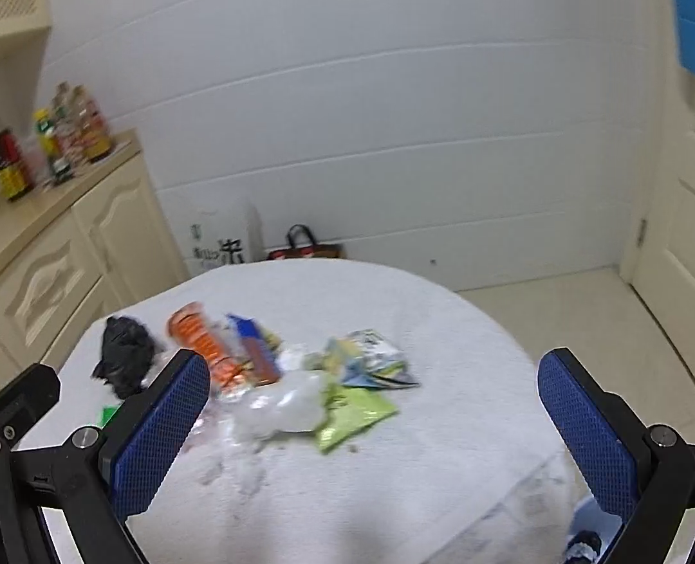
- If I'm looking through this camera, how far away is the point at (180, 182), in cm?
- Its depth is about 120.3 cm.
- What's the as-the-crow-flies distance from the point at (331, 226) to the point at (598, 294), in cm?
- Just about 101.0 cm.
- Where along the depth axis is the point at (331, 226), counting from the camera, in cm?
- Looks like 128.6 cm.
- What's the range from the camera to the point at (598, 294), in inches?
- Roughly 49.5 in from the viewpoint.
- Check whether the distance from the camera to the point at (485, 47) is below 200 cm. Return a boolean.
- true
